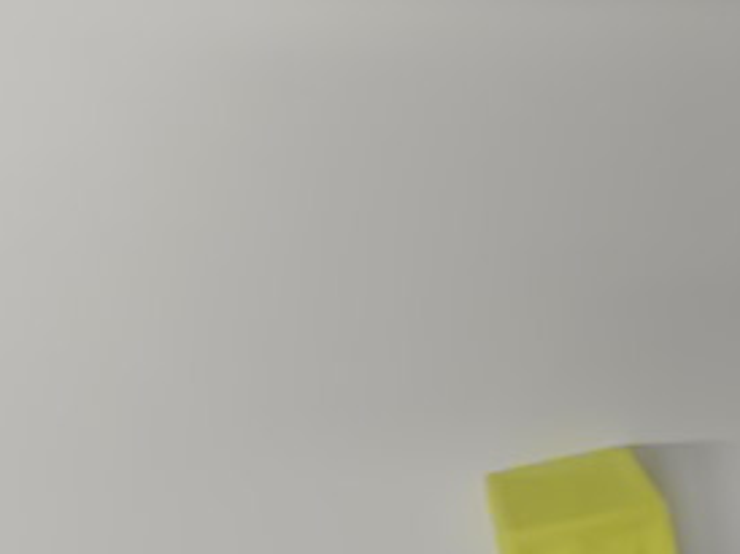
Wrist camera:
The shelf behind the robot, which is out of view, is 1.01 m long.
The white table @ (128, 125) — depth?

46.5 centimeters

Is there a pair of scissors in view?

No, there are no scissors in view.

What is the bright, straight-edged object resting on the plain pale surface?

A yellow block

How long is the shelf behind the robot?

The shelf behind the robot is 1.01 m long.

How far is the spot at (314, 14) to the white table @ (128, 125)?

7.4 centimeters

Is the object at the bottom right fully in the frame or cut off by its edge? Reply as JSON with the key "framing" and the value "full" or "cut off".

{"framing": "cut off"}

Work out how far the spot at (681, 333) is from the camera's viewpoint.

49.2 centimeters

